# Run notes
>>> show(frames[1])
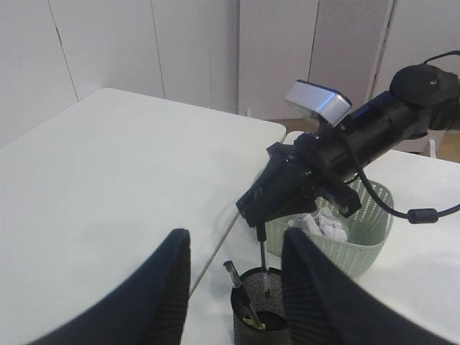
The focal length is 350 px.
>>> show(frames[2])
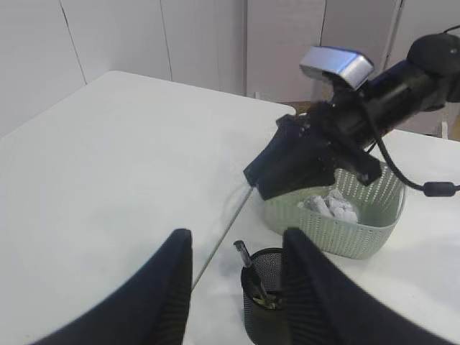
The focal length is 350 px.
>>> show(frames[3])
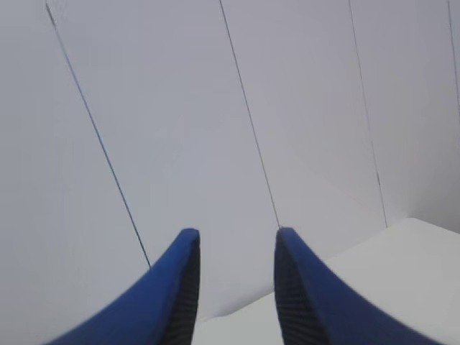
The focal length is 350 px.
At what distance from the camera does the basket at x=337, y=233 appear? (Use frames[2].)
Maybe 0.51 meters.
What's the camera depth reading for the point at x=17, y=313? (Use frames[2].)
Estimated at 0.50 meters.
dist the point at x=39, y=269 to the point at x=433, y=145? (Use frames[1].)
Approximately 1.90 meters.
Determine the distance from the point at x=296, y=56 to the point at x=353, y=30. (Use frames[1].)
I'd say 0.33 meters.
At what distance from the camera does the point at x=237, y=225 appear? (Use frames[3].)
Looks like 1.05 meters.
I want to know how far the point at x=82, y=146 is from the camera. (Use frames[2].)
Somewhere near 0.80 meters.
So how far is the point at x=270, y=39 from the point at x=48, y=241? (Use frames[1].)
Roughly 1.58 meters.
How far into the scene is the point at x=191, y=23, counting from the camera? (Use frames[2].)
1.44 meters.
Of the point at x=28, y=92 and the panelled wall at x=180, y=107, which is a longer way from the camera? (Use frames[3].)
The panelled wall at x=180, y=107, it's more distant.
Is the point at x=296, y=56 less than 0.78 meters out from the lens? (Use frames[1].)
no
